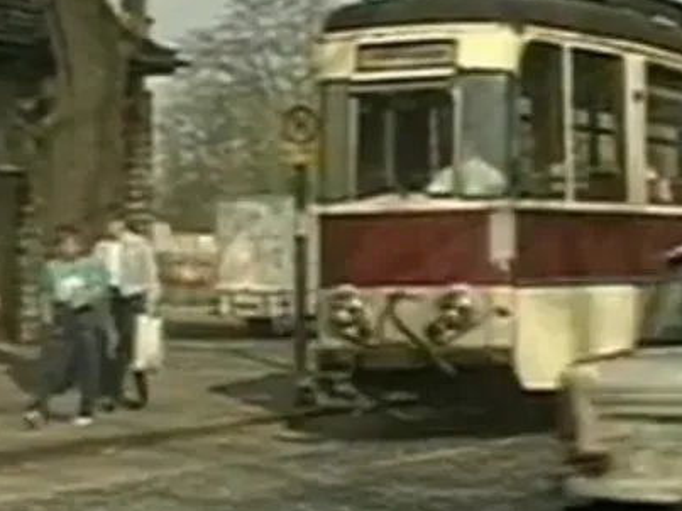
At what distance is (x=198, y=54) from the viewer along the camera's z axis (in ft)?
246

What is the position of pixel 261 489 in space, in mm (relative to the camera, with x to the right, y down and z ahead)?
(-557, 1644, 19115)

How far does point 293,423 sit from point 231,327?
2336 cm

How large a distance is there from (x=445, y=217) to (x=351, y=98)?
4.44 ft

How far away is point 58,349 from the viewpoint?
952 inches

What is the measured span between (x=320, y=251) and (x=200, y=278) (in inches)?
1517

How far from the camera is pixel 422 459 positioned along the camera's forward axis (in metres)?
21.7

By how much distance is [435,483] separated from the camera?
19369 mm

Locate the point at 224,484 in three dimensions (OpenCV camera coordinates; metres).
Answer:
(-0.84, 1.65, 19.59)

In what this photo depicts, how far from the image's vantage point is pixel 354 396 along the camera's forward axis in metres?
25.4

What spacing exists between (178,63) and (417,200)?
20219 millimetres

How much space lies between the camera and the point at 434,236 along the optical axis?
2240 centimetres

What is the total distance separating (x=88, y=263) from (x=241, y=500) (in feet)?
19.7

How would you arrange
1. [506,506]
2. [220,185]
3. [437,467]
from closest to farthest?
[506,506] < [437,467] < [220,185]

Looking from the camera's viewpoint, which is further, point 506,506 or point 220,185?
point 220,185

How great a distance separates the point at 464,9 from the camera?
2248 cm

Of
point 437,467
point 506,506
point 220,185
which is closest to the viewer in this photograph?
point 506,506

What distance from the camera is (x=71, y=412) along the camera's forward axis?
988 inches

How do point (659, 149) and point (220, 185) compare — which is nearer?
point (659, 149)

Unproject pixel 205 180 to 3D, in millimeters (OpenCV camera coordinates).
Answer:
(-3949, -2199, 79279)

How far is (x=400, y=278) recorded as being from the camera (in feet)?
74.1

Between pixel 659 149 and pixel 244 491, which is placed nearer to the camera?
pixel 244 491

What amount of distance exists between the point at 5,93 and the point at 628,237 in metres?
15.6
